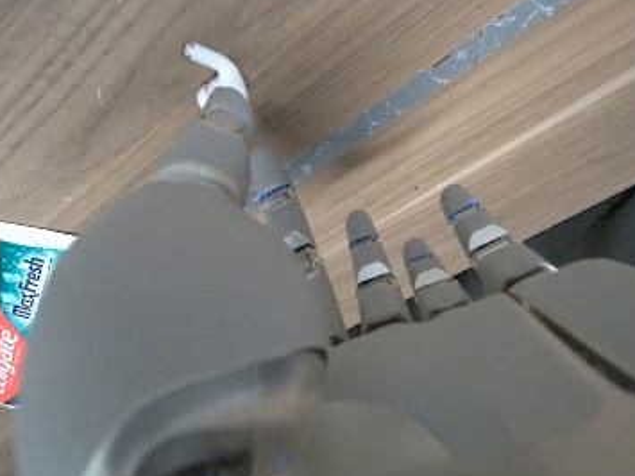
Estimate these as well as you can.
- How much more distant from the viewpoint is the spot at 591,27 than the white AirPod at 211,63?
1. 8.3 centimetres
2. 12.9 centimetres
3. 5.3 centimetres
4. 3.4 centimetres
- 3
